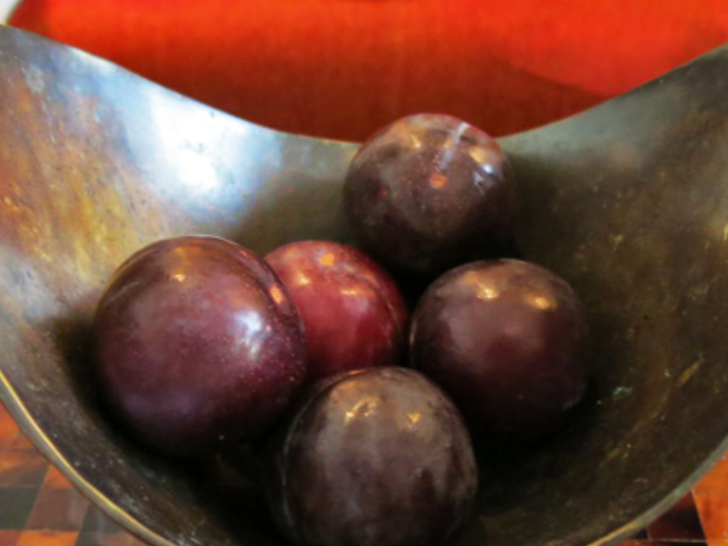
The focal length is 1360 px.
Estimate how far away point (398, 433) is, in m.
0.374
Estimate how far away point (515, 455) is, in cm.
42.6
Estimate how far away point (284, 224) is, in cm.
49.8
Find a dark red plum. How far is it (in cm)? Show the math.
Location: (196, 345)
Endpoints: (168, 240), (224, 443)
Apparent size = sqrt((224 - 168)^2 + (443 - 240)^2) = 211 px
Real size: about 5.9 cm
Depth = focal length * real size / apparent size = 1360 * 5.9 / 211 = 38.0 cm
